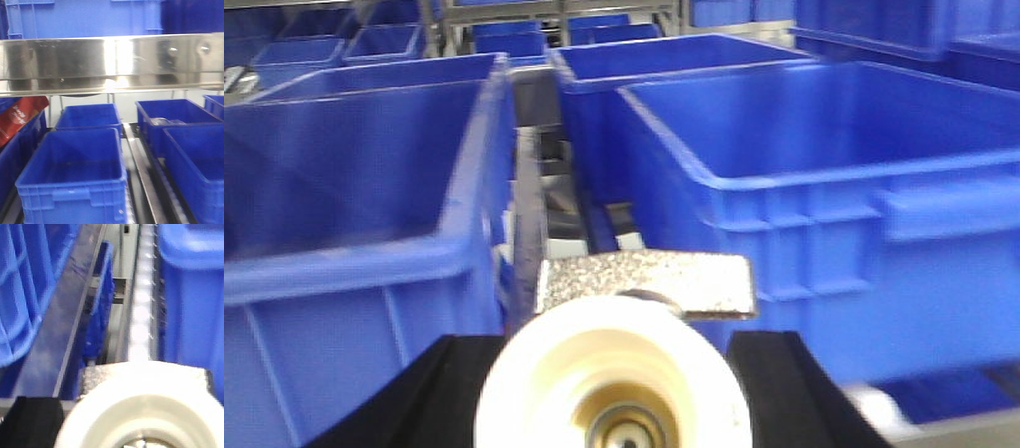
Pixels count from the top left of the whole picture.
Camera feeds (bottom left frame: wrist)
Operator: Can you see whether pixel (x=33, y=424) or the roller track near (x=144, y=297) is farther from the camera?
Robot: roller track near (x=144, y=297)
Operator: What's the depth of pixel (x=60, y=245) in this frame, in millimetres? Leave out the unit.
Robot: 559
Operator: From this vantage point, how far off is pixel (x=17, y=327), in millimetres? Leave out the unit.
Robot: 394
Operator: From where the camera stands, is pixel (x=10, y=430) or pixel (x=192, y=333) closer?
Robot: pixel (x=10, y=430)
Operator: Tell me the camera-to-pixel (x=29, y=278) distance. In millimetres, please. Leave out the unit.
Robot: 415
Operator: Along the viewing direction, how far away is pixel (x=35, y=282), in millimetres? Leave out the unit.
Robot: 439
